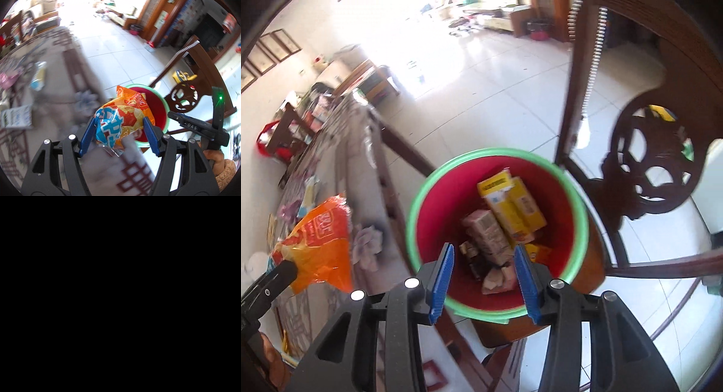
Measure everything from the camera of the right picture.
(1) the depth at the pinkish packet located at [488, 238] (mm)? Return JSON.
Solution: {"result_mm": 340}
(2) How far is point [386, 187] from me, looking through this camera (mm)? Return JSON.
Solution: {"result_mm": 272}
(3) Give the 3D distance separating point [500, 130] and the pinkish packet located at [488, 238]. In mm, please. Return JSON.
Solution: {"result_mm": 931}
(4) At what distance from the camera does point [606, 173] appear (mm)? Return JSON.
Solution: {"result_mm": 294}
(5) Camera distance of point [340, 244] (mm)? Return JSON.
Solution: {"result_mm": 113}
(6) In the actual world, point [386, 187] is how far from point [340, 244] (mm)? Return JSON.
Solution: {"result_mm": 174}
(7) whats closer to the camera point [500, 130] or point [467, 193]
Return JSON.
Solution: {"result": "point [467, 193]"}
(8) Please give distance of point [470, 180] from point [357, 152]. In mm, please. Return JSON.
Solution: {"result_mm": 218}
